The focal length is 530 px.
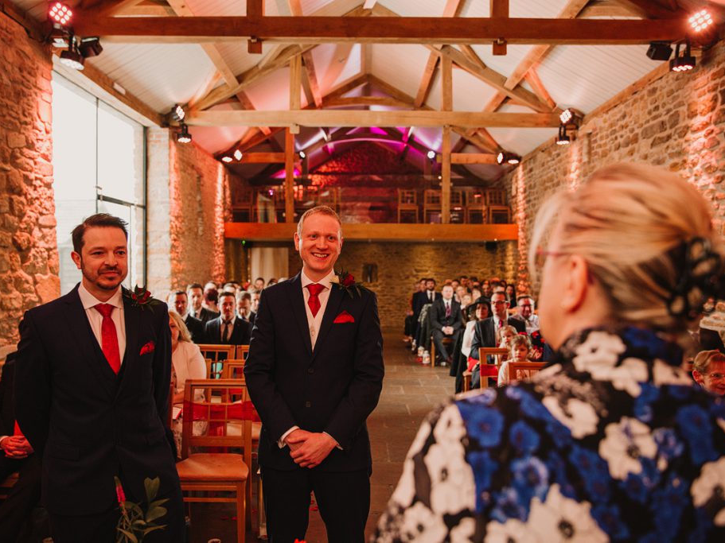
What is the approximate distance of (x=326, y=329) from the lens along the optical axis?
6.11ft

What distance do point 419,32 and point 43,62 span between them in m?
3.72

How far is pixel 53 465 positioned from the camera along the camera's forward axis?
1606 mm

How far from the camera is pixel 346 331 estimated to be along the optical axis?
74.0 inches

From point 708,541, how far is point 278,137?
1448cm

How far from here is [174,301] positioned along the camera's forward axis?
5523mm

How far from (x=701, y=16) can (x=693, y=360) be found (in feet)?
11.8

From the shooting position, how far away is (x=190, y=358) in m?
3.65

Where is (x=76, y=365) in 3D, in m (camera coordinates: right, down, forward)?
(-0.89, 0.29, 1.62)

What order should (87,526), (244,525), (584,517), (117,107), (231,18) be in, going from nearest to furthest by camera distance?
(584,517)
(87,526)
(244,525)
(231,18)
(117,107)

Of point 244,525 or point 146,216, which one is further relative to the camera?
point 146,216

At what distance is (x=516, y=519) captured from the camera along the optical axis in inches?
24.1

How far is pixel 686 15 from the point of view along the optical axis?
5.49m

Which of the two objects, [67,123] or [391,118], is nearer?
[67,123]

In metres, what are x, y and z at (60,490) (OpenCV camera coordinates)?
(-0.92, 0.67, 1.58)

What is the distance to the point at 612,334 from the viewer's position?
643 mm

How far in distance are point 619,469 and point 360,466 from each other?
133 cm

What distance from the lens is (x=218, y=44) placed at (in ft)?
25.6

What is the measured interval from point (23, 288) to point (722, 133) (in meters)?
6.89

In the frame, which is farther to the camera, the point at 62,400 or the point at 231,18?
the point at 231,18

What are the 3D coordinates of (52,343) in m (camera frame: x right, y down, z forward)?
(-0.96, 0.22, 1.61)

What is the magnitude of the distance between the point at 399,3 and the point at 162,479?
369 inches

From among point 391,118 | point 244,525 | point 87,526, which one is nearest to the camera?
point 87,526
